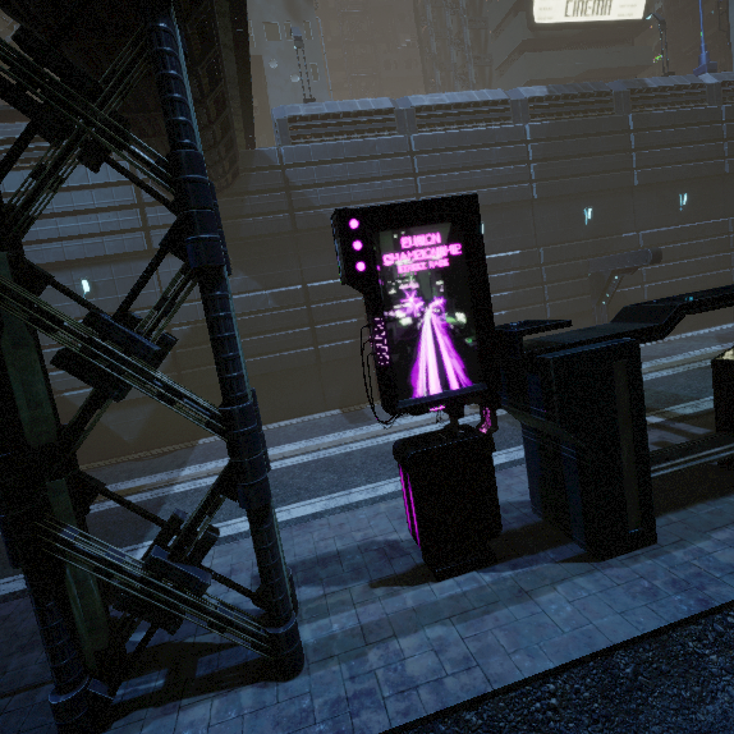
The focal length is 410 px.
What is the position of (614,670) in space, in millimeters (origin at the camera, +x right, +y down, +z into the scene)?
(3007, 3701, 5258)

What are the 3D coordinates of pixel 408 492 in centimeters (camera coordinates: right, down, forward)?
(67, 207, 688)

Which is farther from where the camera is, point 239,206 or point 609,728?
point 239,206

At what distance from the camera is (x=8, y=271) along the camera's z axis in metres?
4.91

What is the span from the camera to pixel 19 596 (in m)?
8.22

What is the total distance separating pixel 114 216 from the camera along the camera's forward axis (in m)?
16.0

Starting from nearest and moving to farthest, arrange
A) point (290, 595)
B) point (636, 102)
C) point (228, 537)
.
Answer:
1. point (290, 595)
2. point (228, 537)
3. point (636, 102)

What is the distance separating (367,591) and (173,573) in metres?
3.24

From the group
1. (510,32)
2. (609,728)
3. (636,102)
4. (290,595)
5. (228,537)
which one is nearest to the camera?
(609,728)

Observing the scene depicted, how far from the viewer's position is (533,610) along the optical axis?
6029 mm

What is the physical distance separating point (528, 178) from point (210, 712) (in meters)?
22.5

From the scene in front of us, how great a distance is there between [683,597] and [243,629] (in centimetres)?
596

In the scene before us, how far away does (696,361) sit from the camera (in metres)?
17.6

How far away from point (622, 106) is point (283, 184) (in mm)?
18340

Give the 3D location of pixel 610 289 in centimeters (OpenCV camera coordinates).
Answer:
(1206, -388, 2072)

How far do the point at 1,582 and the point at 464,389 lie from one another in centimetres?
1076

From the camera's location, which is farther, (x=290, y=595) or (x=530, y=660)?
(x=290, y=595)

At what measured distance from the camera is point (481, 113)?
19870 mm

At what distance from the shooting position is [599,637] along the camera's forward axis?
546 cm

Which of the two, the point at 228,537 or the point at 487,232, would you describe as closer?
the point at 228,537

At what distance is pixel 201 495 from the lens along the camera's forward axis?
11831 mm

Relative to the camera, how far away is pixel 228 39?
1036 cm

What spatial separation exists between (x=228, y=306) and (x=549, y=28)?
40201 mm
